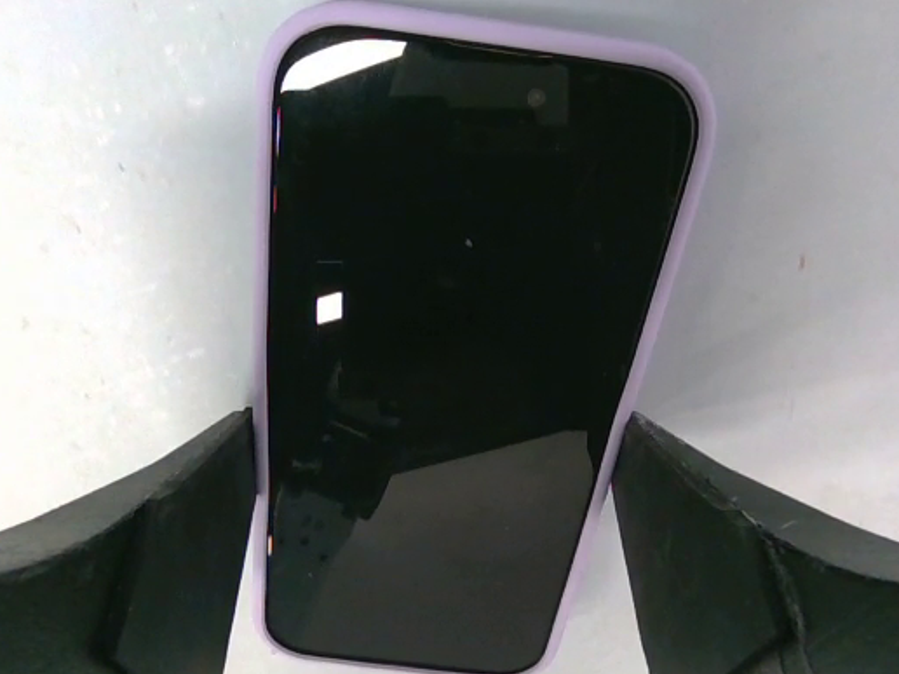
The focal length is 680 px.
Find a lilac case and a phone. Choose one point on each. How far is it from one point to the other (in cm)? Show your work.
Lilac case: pixel (361, 14), depth ≈ 10.5 cm
Phone: pixel (481, 197), depth ≈ 11.6 cm
Difference across the image ≈ 3.3 cm
Depth difference = 11.6 - 10.5 = 1.1 cm
Straight-line distance = √(difference across the image² + depth difference²) = √(3.3² + 1.1²) = 3.5 cm
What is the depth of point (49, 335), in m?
0.14
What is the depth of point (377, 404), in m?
0.13
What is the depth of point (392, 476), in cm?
14.0
